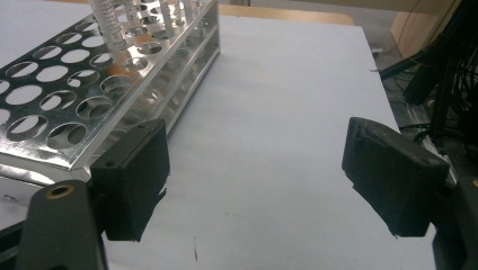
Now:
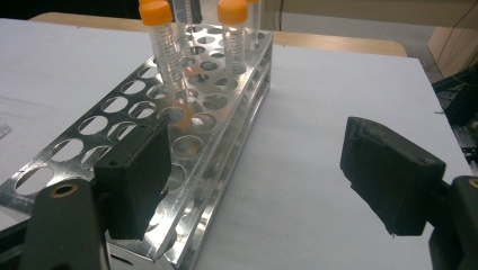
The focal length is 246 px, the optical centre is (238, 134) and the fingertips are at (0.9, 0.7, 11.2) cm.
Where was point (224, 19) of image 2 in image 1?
out of view
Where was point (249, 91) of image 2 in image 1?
[192, 49]
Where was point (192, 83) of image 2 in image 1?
[129, 35]
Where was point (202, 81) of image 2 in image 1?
[139, 33]
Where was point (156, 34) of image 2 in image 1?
out of view
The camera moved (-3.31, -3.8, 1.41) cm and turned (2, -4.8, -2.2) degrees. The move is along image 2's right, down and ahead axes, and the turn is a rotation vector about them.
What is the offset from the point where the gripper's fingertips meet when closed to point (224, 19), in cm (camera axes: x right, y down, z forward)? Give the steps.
Same point in image 1: out of view, so can't triangulate
Depth by eye ≈ 16.9 cm
Right of the camera = (x - centre x) * depth / focal length = (224 - 238) * 16.9 / 246 = -1.0 cm
Down from the camera = (y - centre y) * depth / focal length = (19 - 134) * 16.9 / 246 = -7.9 cm
From the fingertips = (right, down, depth) - fingertips = (-1.0, -7.9, 16.9) - (0.9, 0.7, 11.2) = (-1.9, -8.6, 5.7) cm
Between the fingers? no
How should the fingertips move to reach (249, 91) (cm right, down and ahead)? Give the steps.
Same point in image 1: (192, 49)
Lens distortion: small
Corrected for the turn = (192, 49) rotated by (-2, 4.8, 2.2) degrees = (216, 58)
Parallax in x = 216 - 249 = -33 px
Pixels from centre = 216 - 238 = -22 px
Depth = (focal length * move right - pixels from centre * move ahead) / parallax = (246 * (-3.31) - (-22) * 1.41) / (-33) = (-814.26 - (-31.02)) / (-33) = -783.24 / (-33) = 23.7 cm
Right of the camera = (x - centre x) * depth / focal length = (249 - 238) * 23.7 / 246 = 1.1 cm
Down from the camera = (y - centre y) * depth / focal length = (91 - 134) * 23.7 / 246 = -4.1 cm
From the fingertips = (right, down, depth) - fingertips = (1.1, -4.1, 23.7) - (0.9, 0.7, 11.2) = (0.2, -4.8, 12.5) cm
Between the fingers? no
